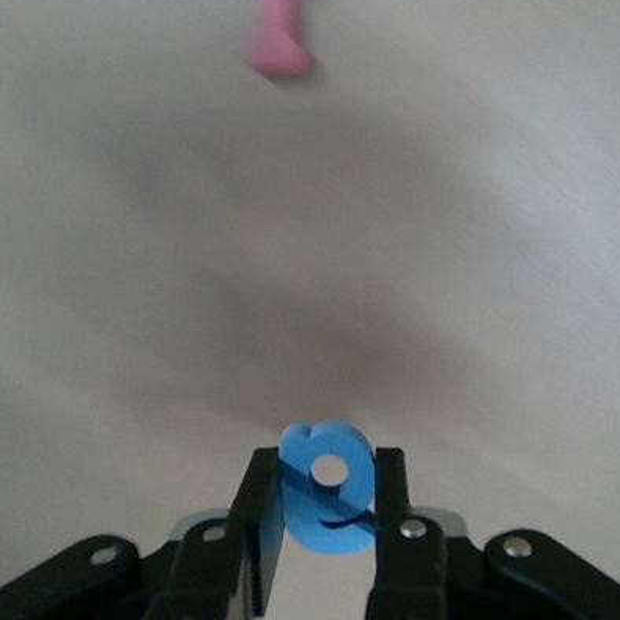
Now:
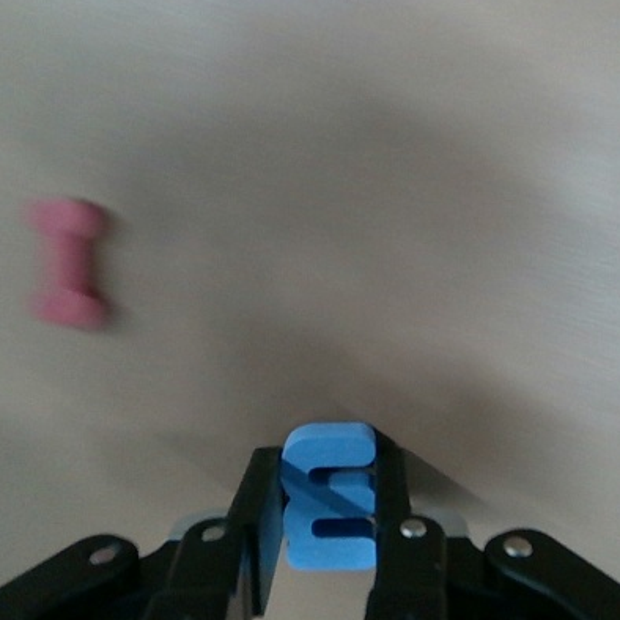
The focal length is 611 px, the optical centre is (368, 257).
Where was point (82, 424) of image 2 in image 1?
[297, 155]
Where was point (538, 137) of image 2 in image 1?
out of view
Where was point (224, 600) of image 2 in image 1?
on the gripper
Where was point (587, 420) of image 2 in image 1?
out of view
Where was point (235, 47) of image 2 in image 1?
out of view
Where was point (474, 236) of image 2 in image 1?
out of view
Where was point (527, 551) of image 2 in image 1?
on the gripper
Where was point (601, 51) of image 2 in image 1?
out of view
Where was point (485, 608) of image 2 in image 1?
on the gripper
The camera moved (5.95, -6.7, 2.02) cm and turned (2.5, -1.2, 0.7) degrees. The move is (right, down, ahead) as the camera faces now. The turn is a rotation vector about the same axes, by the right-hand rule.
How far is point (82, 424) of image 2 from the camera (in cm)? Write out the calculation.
Match in image 1: (297, 155)
Lens distortion: small
Without the rotation = (297, 155) rotated by (-2.5, 1.2, -0.7) degrees = (309, 183)
Disparity in y = 183 − 424 = -241 px
Pixels from centre = 183 − 257 = -74 px
Depth = (focal length × move down − pixels from centre × move ahead) ÷ disparity = (611 × (-6.7) − (-74) × 2.02) ÷ (-241) = (-4093.7 − (-149.48)) ÷ (-241) = -3944.22 ÷ (-241) = 16.4 cm
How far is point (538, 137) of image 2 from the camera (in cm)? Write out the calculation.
Match in image 1: out of view, so can't triangulate
Depth ≈ 14.2 cm
